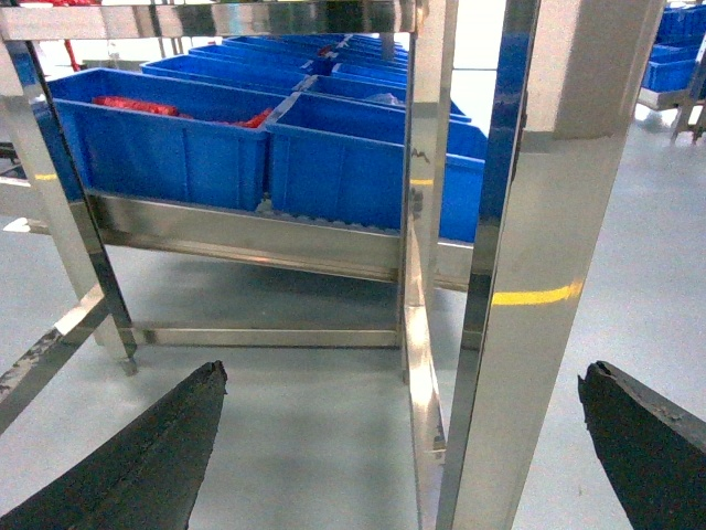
Which of point [181, 484] and point [322, 172] is the camera farther from?
point [322, 172]
the camera and point [638, 413] less than 0.039 metres apart? (Y/N)
N
What is the direct line distance between point [638, 413] and point [258, 152] (meters)? No need to be exact. Just the number.
0.82
how far is it point [322, 172] to point [181, 484]
[meters] No need to be exact. Just the number.
0.79
